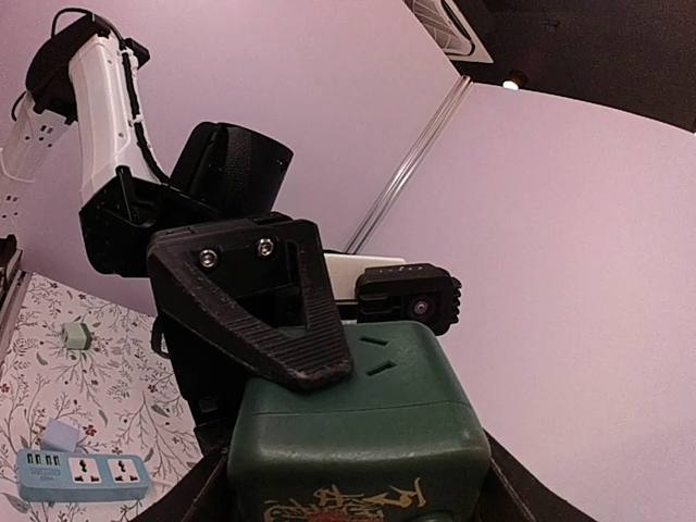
Which of the spot at pixel <382, 41> and the spot at pixel <511, 487> is the camera farther from? Reply in plain English.
It would be the spot at pixel <382, 41>.
Which one is closer up, the spot at pixel <340, 199> or the spot at pixel <213, 424>? Reply in plain English.
Should be the spot at pixel <213, 424>.
Find which of the spot at pixel <189, 417> and the spot at pixel <462, 383> lies farther from the camera. Reply in plain English.
The spot at pixel <462, 383>.
